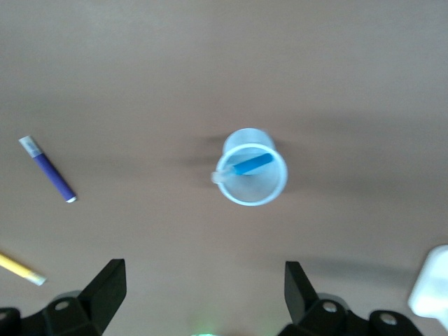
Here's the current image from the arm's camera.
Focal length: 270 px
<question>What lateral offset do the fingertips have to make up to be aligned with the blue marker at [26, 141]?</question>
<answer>left 31.8 cm</answer>
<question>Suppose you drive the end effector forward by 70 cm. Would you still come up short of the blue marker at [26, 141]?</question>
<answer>no</answer>
